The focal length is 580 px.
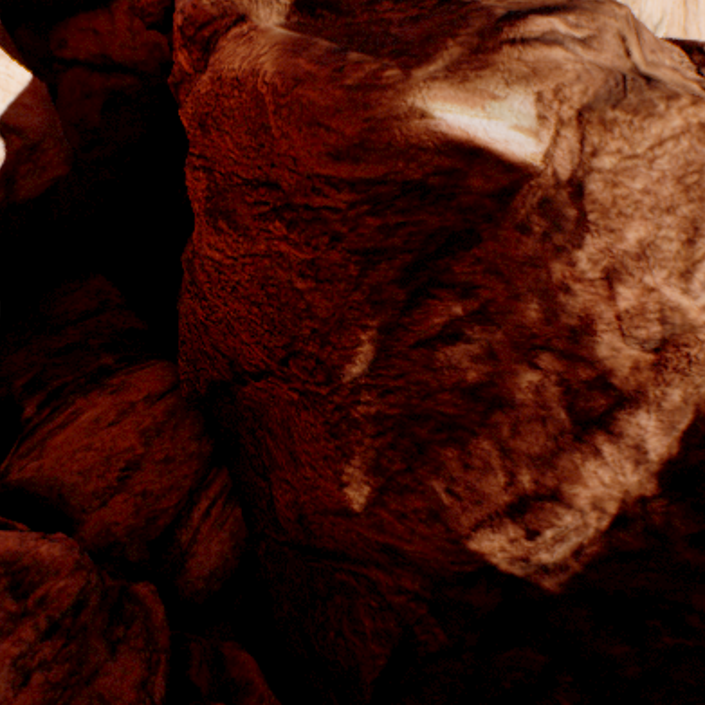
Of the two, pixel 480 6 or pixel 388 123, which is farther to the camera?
pixel 480 6

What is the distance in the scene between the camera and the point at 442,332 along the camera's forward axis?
27.6 ft

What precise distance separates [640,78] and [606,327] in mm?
3990

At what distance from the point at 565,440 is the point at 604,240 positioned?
2740mm

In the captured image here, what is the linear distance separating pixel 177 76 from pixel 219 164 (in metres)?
3.05

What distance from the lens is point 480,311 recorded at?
821 cm

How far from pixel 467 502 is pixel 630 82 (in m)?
6.47

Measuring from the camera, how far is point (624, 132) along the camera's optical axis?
26.2 ft

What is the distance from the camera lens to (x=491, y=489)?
885 cm

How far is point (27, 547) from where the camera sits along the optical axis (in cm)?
728

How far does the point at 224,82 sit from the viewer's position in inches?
381

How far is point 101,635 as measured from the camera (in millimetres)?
7518

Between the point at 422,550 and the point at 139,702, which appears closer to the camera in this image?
the point at 139,702

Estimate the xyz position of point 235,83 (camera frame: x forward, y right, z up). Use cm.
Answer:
(943, -202, 458)

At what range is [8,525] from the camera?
28.0ft

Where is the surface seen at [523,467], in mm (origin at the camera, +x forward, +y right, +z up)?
(8675, 2335, -1607)

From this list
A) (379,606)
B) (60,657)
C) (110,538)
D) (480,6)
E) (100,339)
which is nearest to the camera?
(60,657)

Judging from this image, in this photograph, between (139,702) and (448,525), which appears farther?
(448,525)

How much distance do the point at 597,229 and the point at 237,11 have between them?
310 inches

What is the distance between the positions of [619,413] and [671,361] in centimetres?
91

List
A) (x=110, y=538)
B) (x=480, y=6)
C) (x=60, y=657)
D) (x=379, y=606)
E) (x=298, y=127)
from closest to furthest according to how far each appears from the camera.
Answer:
(x=60, y=657) → (x=298, y=127) → (x=480, y=6) → (x=379, y=606) → (x=110, y=538)

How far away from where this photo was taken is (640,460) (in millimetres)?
8593

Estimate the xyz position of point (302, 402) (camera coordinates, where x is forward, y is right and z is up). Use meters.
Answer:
(9.78, -0.91, -0.84)
